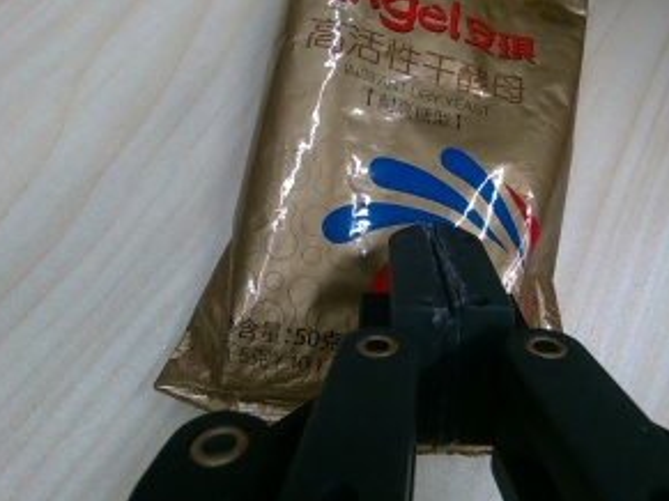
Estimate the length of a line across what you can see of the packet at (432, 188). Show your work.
Actual size ~ 8.1 cm
Edge pixels: (246, 173), (562, 199)
Apparent size = sqrt((562 - 246)**2 + (199 - 173)**2) = 317 px
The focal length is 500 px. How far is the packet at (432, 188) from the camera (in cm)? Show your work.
Depth = focal length * actual size / apparent size = 500 * 8.1 / 317 = 12.8 cm
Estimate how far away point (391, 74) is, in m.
0.122
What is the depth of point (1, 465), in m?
0.109
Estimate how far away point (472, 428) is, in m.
0.081
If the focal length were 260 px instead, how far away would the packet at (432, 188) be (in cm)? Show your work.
Depth = focal length * actual size / apparent size = 260 * 8.1 / 317 = 6.6 cm
